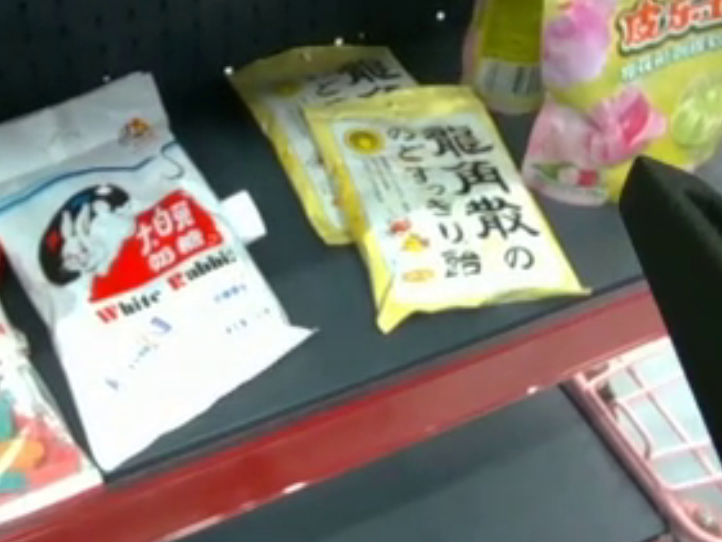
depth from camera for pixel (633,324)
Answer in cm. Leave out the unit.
57.2
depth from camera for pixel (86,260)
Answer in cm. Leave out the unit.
46.3
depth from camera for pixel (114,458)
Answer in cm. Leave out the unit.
43.5
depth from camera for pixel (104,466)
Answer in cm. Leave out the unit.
43.2
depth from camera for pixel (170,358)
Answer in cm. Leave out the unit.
45.6
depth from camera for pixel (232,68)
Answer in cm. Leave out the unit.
64.8
